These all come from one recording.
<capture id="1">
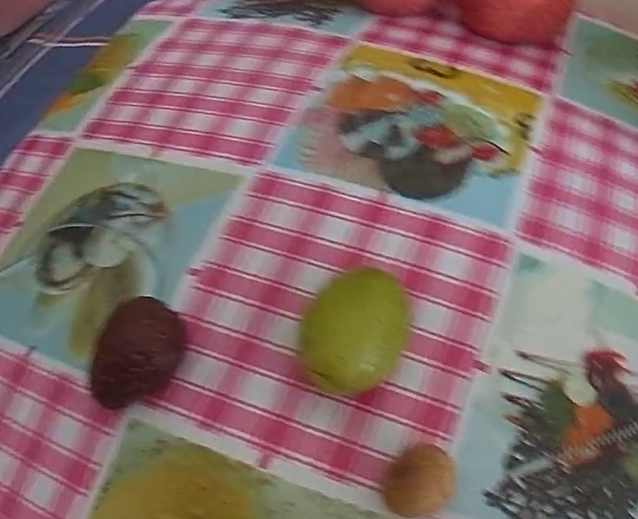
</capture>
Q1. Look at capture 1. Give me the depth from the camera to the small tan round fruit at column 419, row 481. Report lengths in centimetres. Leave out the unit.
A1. 16.1

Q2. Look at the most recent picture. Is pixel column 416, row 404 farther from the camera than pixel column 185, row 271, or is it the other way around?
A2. pixel column 185, row 271

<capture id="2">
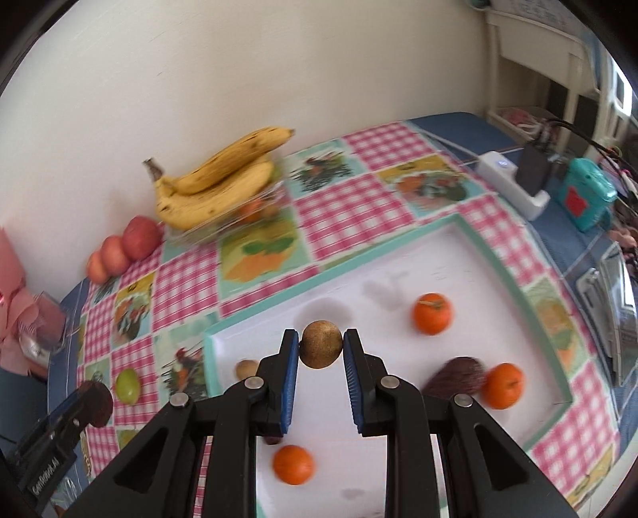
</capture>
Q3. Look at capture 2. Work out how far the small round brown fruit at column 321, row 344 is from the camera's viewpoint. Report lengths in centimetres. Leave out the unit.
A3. 12.1

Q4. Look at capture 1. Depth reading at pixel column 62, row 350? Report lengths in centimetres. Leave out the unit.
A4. 21.9

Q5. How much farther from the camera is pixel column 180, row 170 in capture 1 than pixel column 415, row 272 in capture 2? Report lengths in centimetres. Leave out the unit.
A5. 3.9

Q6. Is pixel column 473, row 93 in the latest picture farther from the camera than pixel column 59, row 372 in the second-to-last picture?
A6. Yes.

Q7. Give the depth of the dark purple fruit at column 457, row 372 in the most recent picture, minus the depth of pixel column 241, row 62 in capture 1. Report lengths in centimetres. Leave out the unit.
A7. -16.3

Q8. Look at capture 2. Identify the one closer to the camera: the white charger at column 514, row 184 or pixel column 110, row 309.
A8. white charger at column 514, row 184

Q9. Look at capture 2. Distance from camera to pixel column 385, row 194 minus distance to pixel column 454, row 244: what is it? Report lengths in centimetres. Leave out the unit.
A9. 5.9

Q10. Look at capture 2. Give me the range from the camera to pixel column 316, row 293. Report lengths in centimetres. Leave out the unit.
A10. 23.8

